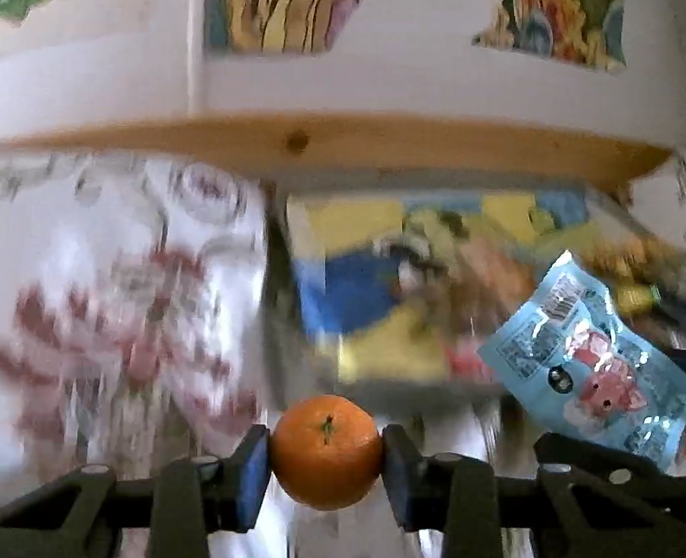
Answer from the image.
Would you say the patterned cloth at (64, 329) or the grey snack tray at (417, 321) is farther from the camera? The grey snack tray
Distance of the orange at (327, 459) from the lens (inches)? 5.2 in
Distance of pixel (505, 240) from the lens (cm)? 45.1 cm
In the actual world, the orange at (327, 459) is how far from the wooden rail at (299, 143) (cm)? 35.8 cm
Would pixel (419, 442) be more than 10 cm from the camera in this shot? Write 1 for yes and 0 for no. 1
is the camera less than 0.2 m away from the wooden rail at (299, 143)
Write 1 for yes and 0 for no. 0
